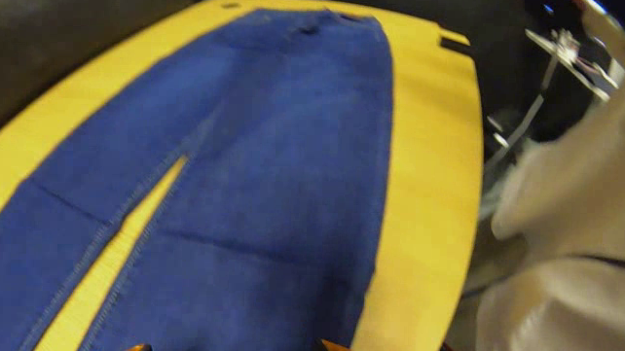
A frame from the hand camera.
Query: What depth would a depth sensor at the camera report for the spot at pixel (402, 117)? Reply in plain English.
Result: Its depth is about 34.3 cm.
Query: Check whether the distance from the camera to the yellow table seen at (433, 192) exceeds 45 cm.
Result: nope
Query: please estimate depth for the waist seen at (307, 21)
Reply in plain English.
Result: 58.7 cm from the camera.
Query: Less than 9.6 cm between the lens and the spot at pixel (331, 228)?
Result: nope
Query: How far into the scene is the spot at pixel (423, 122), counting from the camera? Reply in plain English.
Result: That's 34.0 cm.
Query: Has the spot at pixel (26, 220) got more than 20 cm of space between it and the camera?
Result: yep
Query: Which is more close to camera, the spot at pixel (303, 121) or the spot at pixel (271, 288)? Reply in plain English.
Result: The nearer one is the spot at pixel (271, 288).
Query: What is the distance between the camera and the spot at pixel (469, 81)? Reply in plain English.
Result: 45.3 cm from the camera.
